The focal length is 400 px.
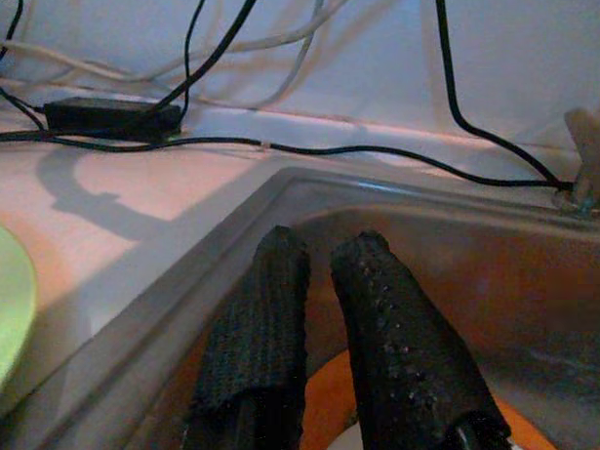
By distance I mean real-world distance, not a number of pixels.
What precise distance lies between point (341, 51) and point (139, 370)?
330 millimetres

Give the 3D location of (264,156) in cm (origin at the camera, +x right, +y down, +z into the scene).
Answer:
(-3.6, -6.8, 38.9)

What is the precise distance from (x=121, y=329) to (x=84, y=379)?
27 millimetres

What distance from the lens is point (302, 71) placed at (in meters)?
0.386

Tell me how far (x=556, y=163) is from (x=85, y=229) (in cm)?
39.4

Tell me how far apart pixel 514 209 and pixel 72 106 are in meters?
0.439

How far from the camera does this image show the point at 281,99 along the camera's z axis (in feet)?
1.326

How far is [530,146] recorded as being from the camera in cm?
36.2

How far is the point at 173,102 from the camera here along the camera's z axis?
0.409m

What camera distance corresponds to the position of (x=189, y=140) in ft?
1.330

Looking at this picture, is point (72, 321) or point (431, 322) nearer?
point (431, 322)

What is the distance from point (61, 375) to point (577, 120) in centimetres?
34.6

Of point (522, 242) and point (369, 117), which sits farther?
point (369, 117)

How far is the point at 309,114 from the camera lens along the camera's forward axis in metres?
0.405

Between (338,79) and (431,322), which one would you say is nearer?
(431,322)

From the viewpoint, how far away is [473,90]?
35.7 cm

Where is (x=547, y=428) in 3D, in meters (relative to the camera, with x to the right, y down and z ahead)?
(0.215, 0.176, 0.342)

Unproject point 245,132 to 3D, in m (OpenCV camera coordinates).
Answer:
(-0.060, -0.099, 0.416)

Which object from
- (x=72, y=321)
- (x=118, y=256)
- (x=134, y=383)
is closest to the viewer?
(x=134, y=383)

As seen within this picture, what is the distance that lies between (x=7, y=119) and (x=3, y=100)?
2.12 inches

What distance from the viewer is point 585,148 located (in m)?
0.286

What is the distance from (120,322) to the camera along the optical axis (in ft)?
0.538

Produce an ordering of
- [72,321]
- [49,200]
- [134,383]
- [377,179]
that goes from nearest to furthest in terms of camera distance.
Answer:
[134,383]
[72,321]
[49,200]
[377,179]
